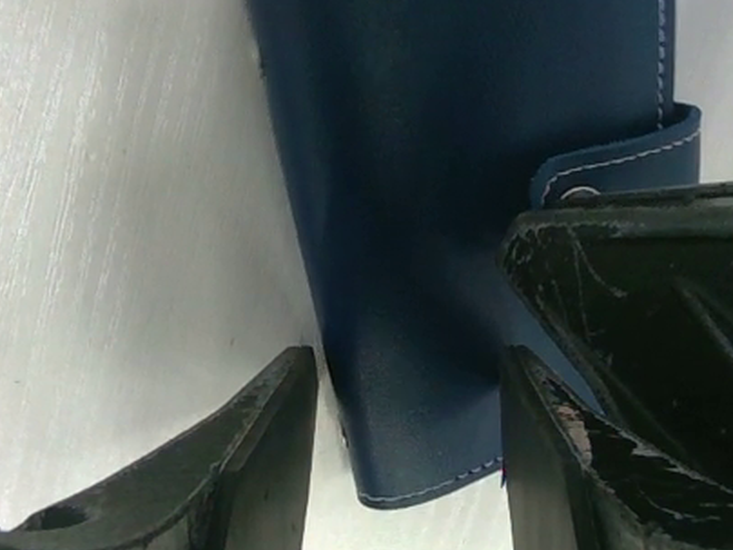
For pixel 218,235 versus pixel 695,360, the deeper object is pixel 218,235.
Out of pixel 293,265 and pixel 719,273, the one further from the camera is pixel 293,265.
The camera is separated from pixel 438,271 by 139 millimetres.
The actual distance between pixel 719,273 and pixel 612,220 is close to 18 millimetres.
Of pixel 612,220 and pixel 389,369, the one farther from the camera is pixel 389,369.
